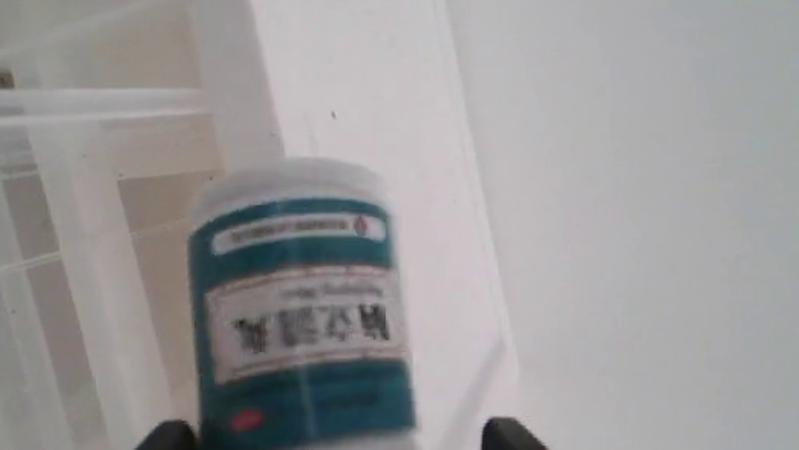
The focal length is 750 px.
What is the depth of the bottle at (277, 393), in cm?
11.6
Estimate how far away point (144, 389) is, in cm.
21.5
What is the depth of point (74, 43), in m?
0.207
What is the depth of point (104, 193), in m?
0.211
